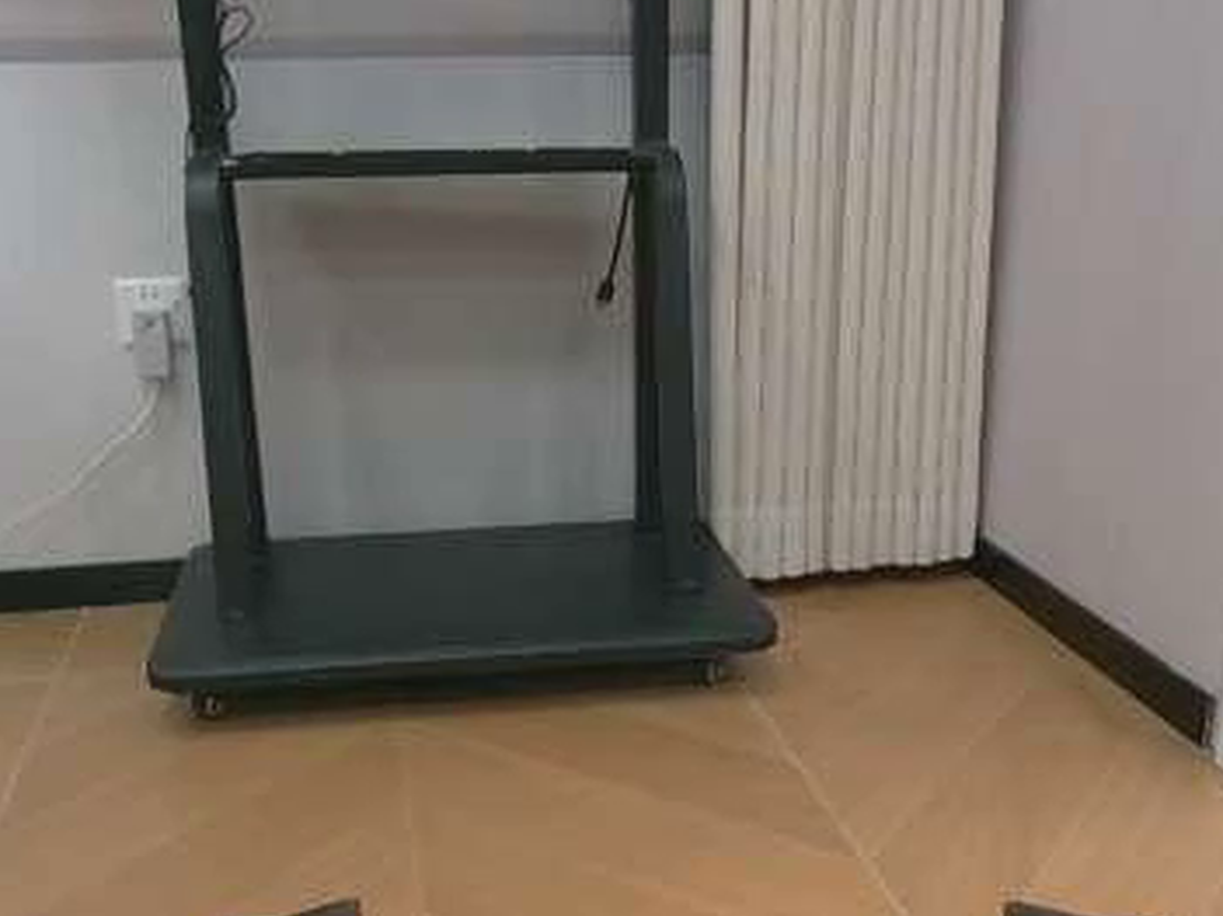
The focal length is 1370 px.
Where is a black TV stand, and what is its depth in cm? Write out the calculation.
Position in the image: (273, 614)
Edges: (189, 242), (688, 242)
Span in pixels = 688 - 189 = 499 px
Actual span ~ 55.5 cm
Depth = focal length * actual span / span in pixels = 1370 * 55.5 / 499 = 152.4 cm
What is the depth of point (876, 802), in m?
1.354
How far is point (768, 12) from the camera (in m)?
1.617
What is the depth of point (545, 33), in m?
1.715
